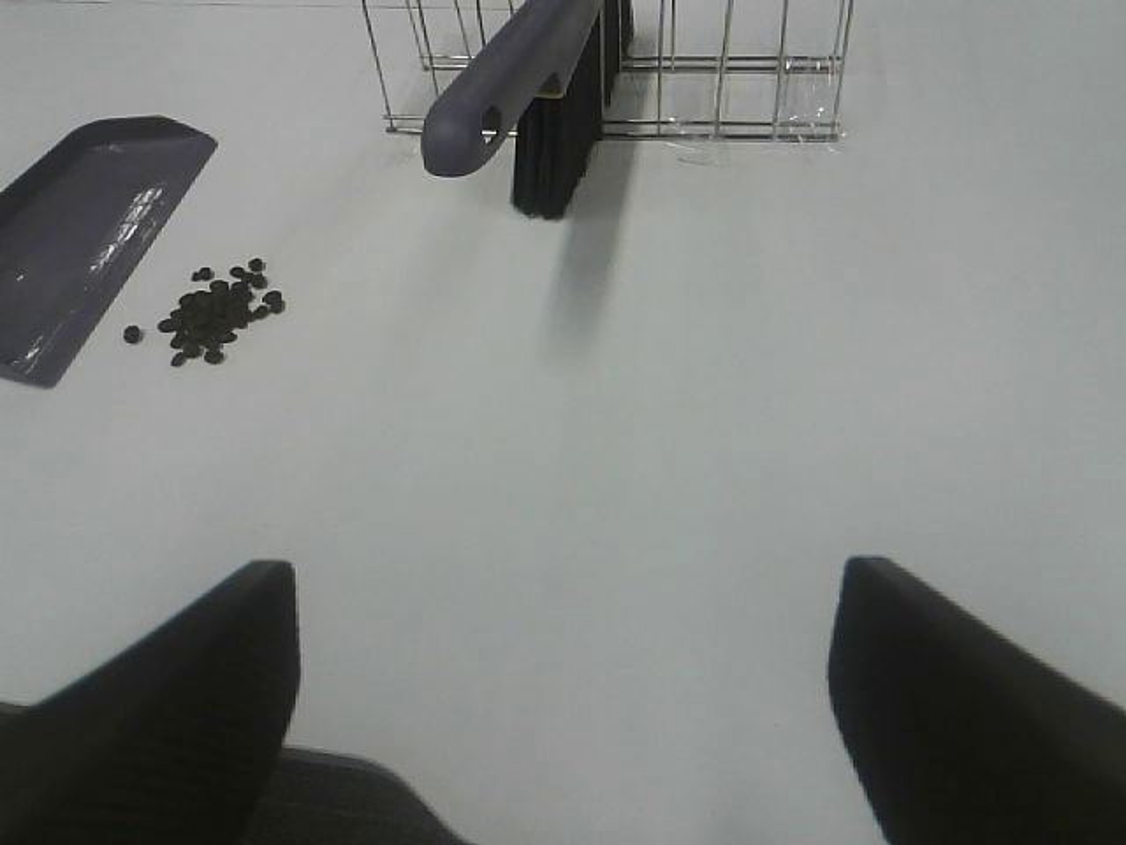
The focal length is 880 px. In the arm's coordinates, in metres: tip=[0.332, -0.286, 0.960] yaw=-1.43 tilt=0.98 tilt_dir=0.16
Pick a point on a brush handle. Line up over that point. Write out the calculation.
Brush handle: at (509, 80)
Going straight down, the gripper lands: below the image
Offset right in the image ≈ -0.022 m
Offset up in the image ≈ 0.282 m
Image right, in the arm's axes = (cos(yaw), sin(yaw)) = (cos(-1.43), sin(-1.43)) = (0.140, -0.990)
Image up, in the arm's axes = (-sin(yaw), cos(yaw)) = (0.990, 0.140)
Move = offset right * image right + offset up * image up = -0.022 * (0.140, -0.990) + 0.282 * (0.990, 0.140) = (0.276, 0.061) m
New position = tip + move = (0.332, -0.286) + (0.276, 0.061) = (0.608, -0.225) m
Length of the move = sqrt(0.276^2 + 0.061^2) = 0.283 m
Lined up to begin with (within 0.02 m)? 0.283 >= 0.02, so no
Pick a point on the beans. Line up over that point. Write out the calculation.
Beans: at (217, 317)
Going straight down, the gripper lands: below the image
Offset right in the image ≈ -0.192 m
Offset up in the image ≈ 0.274 m
Image right, in the arm's axes = (cos(yaw), sin(yaw)) = (cos(-1.43), sin(-1.43)) = (0.140, -0.990)
Image up, in the arm's axes = (-sin(yaw), cos(yaw)) = (0.990, 0.140)
Move = offset right * image right + offset up * image up = -0.192 * (0.140, -0.990) + 0.274 * (0.990, 0.140) = (0.244, 0.228) m
New position = tip + move = (0.332, -0.286) + (0.244, 0.228) = (0.576, -0.058) m
Length of the move = sqrt(0.244^2 + 0.228^2) = 0.334 m
Lined up to begin with (within 0.02 m)? 0.334 >= 0.02, so no
